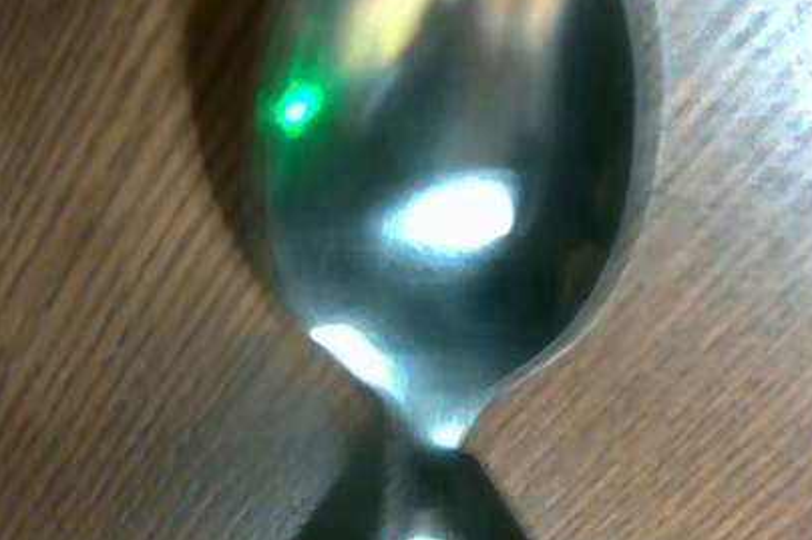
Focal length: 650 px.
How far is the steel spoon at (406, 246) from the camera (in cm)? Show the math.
Physical size ~ 4.6 cm
Edge pixels: (265, 246), (625, 247)
Apparent size = sqrt((625 - 265)**2 + (247 - 246)**2) = 360 px
Distance = focal length * physical size / apparent size = 650 * 4.6 / 360 = 8.3 cm
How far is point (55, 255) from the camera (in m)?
0.085
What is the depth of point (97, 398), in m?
0.092
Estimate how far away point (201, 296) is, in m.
0.087
